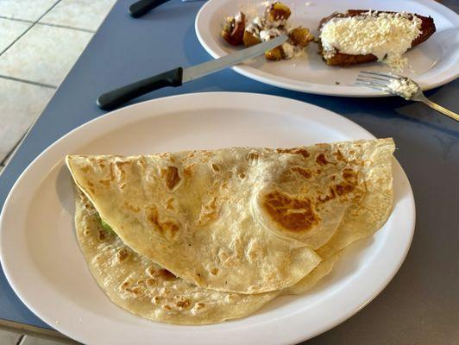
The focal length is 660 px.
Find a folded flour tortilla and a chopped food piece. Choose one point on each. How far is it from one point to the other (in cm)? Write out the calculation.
Folded flour tortilla: pixel (240, 209), depth: about 54.2 cm
Chopped food piece: pixel (234, 29), depth: about 71.6 cm
Difference in the image plane: about 18.5 cm
Depth difference = 71.6 - 54.2 = 17.4 cm
Distance = sqrt(difference in the image plane^2 + depth difference^2) = sqrt(18.5^2 + 17.4^2) = 25.4 cm
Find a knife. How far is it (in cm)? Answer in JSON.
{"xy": [183, 74], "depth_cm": 66.2}
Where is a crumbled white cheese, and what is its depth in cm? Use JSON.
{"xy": [372, 36], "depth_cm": 68.8}
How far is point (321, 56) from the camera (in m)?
0.71
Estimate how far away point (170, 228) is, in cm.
54.0
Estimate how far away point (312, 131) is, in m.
0.61
